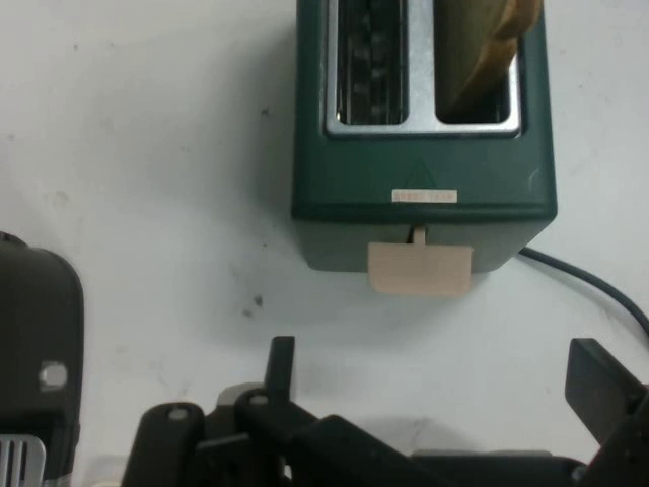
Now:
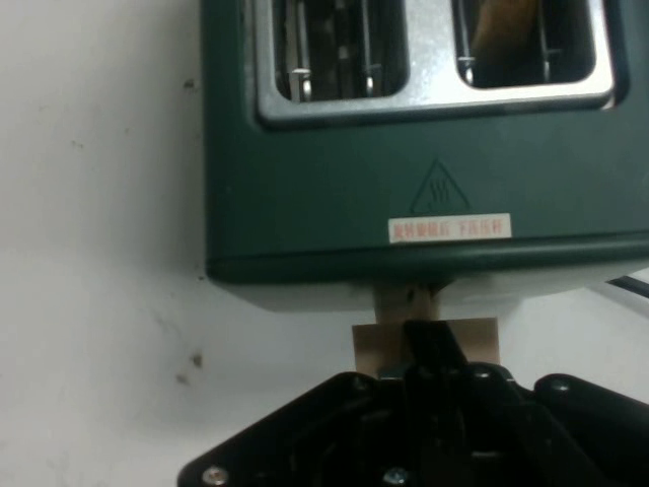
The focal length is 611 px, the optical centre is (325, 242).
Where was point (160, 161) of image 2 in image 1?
[241, 164]
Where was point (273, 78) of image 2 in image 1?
[335, 111]
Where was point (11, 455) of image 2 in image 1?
[126, 356]
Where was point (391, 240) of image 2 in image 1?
[393, 200]
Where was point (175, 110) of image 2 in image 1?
[254, 129]
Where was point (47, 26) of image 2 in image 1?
[169, 66]
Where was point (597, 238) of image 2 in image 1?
[504, 207]
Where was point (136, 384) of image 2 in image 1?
[215, 314]
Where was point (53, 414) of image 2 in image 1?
[157, 330]
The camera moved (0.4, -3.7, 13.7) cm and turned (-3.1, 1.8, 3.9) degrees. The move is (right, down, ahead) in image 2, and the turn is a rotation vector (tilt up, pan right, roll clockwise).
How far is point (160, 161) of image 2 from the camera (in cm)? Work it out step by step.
In image 1: (241, 164)
Lens distortion: small
With the camera's turn undone = (241, 164) rotated by (3.1, -1.8, -3.9) degrees = (214, 136)
Shift in x = 214 − 160 = 54 px
Pixels from centre = 214 − 325 = -111 px
Depth = (focal length × move right − pixels from centre × move ahead) / shift = (611 × 0.4 − (-111) × 13.7) / 54 = (244.4 − (-1520.7)) / 54 = 1765.1 / 54 = 32.7 cm
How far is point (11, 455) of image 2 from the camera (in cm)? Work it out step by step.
In image 1: (126, 356)
Lens distortion: small
With the camera's turn undone = (126, 356) rotated by (3.1, -1.8, -3.9) degrees = (114, 337)
Shift in y = 337 − 455 = -118 px
Pixels from centre = 337 − 242 = 95 px
Depth = (focal length × move down − pixels from centre × move ahead) / shift = (611 × (-3.7) − 95 × 13.7) / (-118) = (-2260.7 − 1301.5) / (-118) = -3562.2 / (-118) = 30.2 cm
